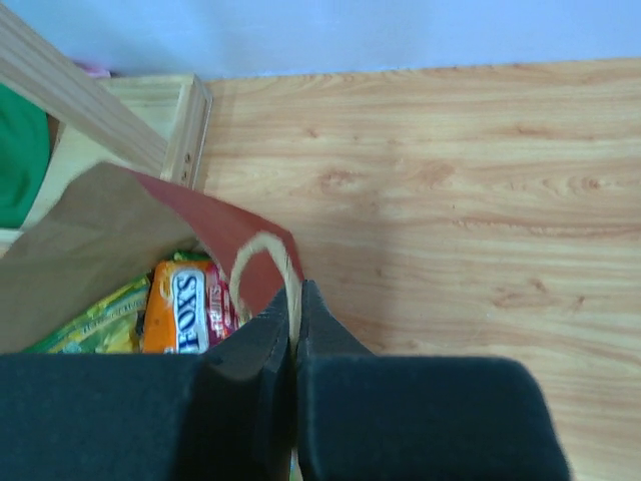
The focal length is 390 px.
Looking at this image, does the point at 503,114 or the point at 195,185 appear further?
the point at 195,185

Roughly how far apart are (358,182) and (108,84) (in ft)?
1.196

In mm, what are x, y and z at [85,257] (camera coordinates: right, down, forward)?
(-187, 15, 311)

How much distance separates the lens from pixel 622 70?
429 millimetres

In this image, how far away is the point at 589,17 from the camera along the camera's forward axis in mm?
388

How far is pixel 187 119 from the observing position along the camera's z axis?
1.607 ft

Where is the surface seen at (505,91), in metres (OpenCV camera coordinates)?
(0.219, -0.171, 0.452)

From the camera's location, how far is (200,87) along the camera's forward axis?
20.03 inches

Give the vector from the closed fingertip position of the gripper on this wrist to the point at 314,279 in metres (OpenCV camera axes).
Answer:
(0.003, 0.027, 0.296)

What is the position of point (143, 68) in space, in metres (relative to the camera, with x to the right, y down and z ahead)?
(-0.246, -0.239, 0.545)

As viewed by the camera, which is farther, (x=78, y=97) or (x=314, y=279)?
(x=314, y=279)

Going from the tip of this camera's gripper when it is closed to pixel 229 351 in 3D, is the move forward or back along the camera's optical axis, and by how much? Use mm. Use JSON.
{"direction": "back", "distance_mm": 69}

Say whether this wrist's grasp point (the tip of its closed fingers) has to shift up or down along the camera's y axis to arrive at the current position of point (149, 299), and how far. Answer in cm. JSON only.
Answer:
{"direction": "down", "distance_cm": 3.9}

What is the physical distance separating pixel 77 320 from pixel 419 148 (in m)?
0.397

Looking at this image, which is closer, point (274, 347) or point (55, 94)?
point (274, 347)

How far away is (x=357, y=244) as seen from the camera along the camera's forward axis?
44.5 centimetres

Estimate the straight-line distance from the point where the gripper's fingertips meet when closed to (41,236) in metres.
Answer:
0.216

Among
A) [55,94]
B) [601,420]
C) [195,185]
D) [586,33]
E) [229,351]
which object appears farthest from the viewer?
[195,185]

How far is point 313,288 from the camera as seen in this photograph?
13.3 centimetres

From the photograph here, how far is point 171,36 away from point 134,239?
0.969 ft

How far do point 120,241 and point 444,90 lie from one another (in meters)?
0.393

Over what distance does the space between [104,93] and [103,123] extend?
2.9 cm

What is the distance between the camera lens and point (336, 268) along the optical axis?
1.455 ft

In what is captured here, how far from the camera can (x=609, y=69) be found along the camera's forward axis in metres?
0.432

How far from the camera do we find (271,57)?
497 millimetres

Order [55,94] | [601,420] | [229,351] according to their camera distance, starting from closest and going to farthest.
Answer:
[229,351] → [55,94] → [601,420]
